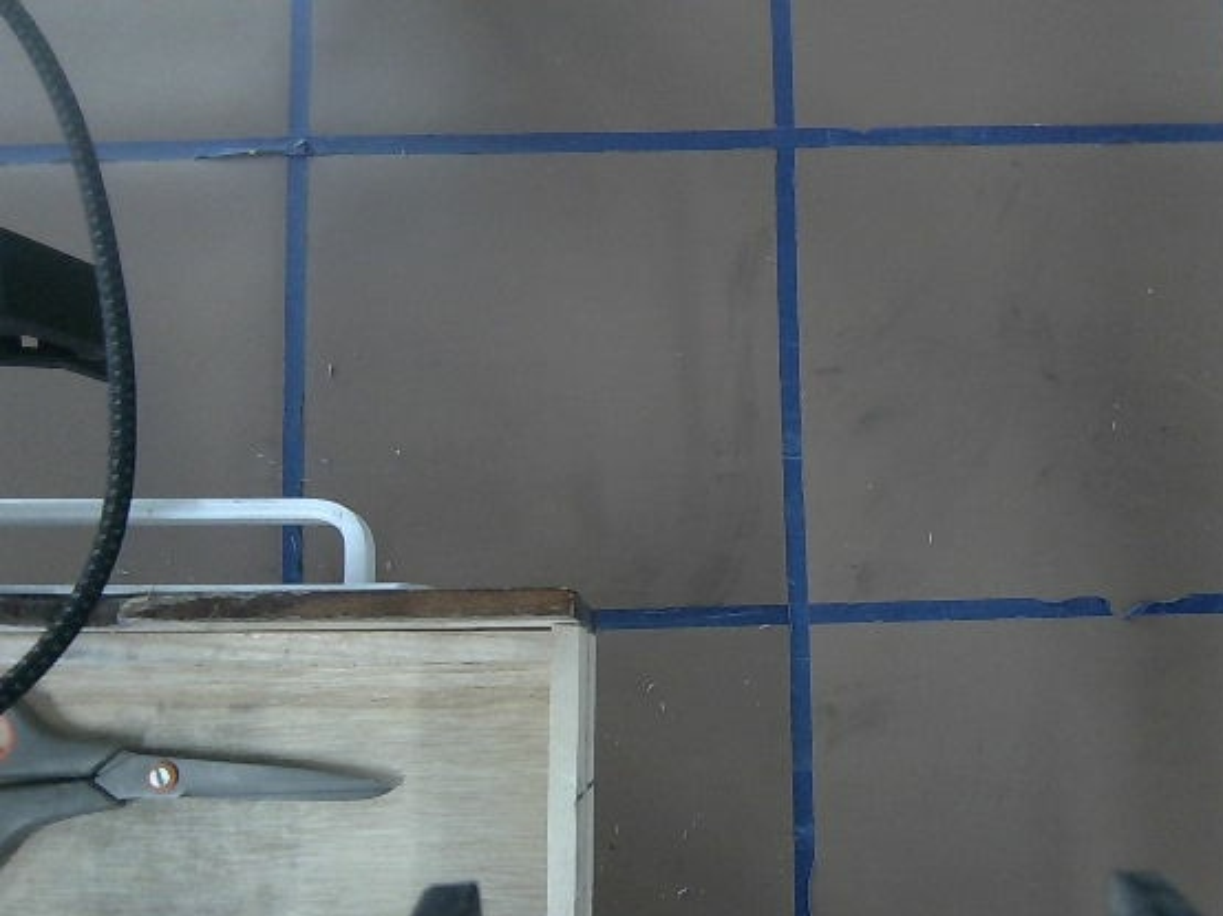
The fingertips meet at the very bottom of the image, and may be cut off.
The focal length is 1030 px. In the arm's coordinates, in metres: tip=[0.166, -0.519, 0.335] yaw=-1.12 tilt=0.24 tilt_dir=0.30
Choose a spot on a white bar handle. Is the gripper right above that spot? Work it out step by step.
White bar handle: pixel (243, 508)
Spot straight below the gripper: (719, 744)
Gap right in the image ≈ -0.167 m
Gap up in the image ≈ 0.094 m
Image right, in the arm's axes = (cos(yaw), sin(yaw)) = (cos(-1.12), sin(-1.12)) = (0.436, -0.900)
Image up, in the arm's axes = (-sin(yaw), cos(yaw)) = (0.900, 0.436)
Move = gap right × image right + gap up × image up = -0.167 × (0.436, -0.900) + 0.094 × (0.900, 0.436) = (0.012, 0.191) m
New position = tip + move = (0.166, -0.519) + (0.012, 0.191) = (0.178, -0.328) m
Length of the move = √(0.012² + 0.191²) = 0.191 m
Lined up (within 0.02 m)? 0.191 ≥ 0.02, so no
